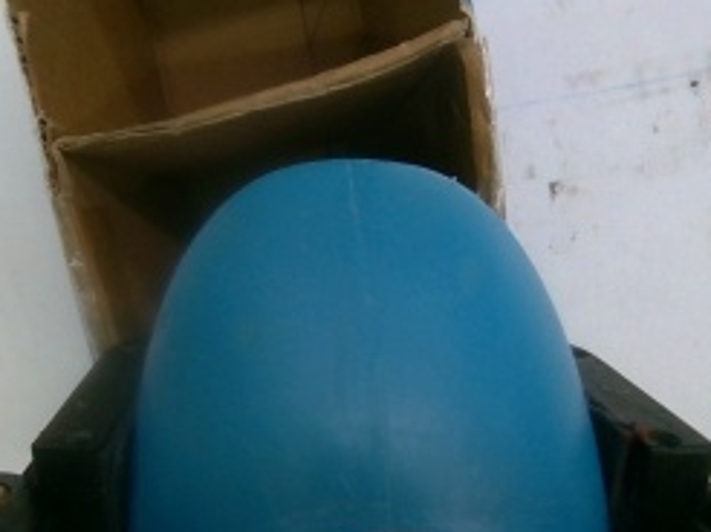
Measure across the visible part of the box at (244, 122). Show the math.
Physical span ≈ 10.1 cm
Edge pixels: (51, 170), (481, 65)
Apparent span = √((481 - 51)² + (170 - 65)²) = 443 px
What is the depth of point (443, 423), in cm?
6.9
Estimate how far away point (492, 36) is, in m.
0.293
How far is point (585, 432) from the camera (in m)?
0.079
